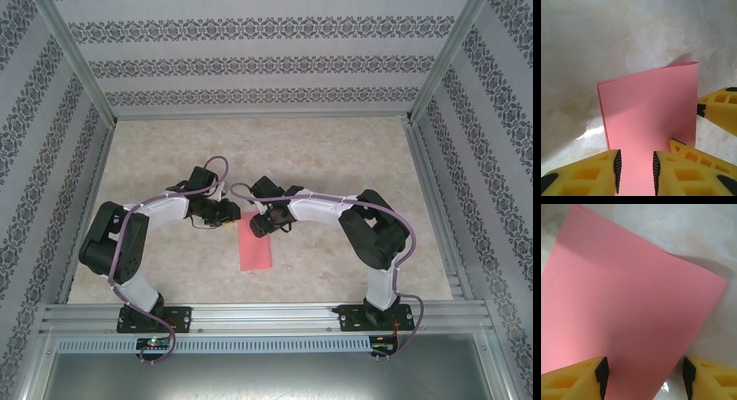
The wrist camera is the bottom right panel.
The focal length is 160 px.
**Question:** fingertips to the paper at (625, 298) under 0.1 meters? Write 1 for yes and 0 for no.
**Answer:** 1

